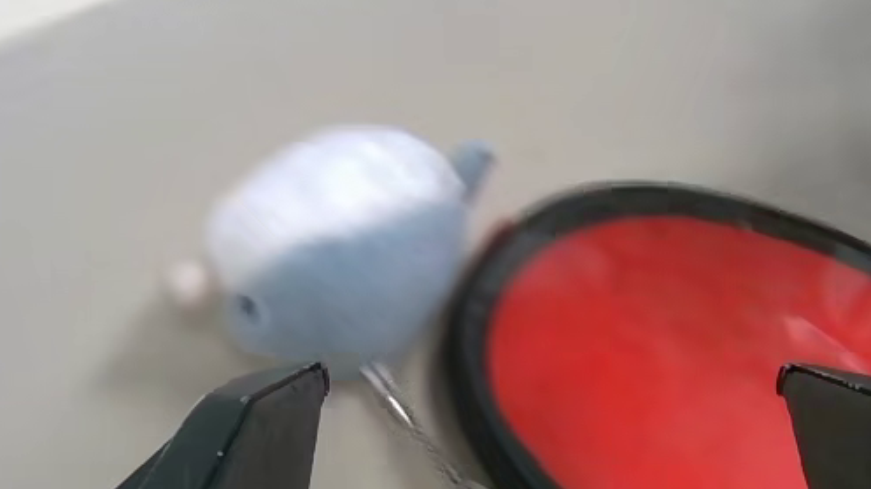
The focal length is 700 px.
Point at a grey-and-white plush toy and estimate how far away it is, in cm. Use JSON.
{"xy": [333, 253], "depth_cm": 19.1}
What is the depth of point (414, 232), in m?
0.205
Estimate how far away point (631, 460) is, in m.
0.195
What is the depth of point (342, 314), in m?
0.198
